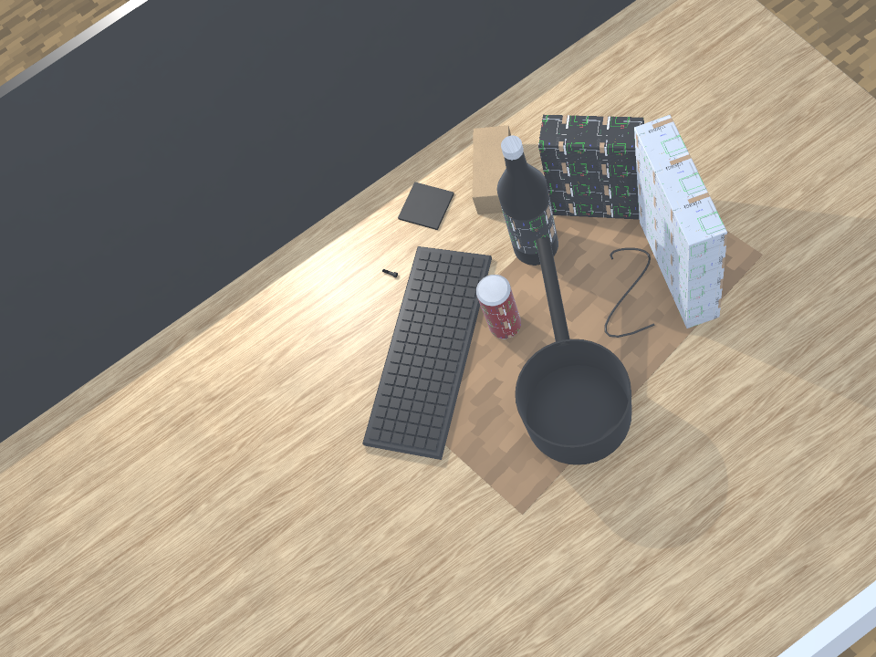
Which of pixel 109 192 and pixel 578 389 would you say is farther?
pixel 109 192

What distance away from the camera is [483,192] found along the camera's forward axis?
1.77 m

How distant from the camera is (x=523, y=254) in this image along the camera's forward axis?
5.679 feet

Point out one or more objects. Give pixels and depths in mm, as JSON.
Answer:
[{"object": "keyboard", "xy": [427, 353], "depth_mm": 1713}, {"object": "box", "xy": [590, 165], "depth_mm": 1628}]

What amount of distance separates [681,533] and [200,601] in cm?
73.8

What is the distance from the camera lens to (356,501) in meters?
1.65

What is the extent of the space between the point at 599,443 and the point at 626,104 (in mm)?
654

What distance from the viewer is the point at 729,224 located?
1.72 m

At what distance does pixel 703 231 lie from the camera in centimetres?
141.8

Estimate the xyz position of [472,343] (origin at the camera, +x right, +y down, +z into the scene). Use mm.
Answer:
(56, 25, 1722)

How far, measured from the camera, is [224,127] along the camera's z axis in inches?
71.64

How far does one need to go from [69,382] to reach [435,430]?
2.786 ft

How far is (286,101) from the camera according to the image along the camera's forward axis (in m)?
1.86

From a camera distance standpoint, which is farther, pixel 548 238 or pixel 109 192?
pixel 109 192

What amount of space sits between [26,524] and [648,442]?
1023 millimetres

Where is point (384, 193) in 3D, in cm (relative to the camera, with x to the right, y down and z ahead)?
(-9.5, -23.9, 187.6)

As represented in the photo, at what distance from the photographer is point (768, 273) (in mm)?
1670

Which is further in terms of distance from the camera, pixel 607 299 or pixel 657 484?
pixel 607 299
